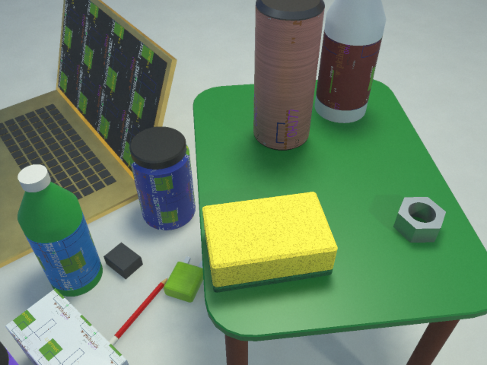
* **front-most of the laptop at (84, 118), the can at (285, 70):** The can.
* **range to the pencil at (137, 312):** 58.8 centimetres.
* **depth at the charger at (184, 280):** 60.6 centimetres.
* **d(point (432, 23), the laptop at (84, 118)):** 84.6 centimetres.
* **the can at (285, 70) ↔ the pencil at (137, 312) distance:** 37.0 centimetres.
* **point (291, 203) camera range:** 34.7 centimetres.
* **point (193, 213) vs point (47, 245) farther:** Point (193, 213).
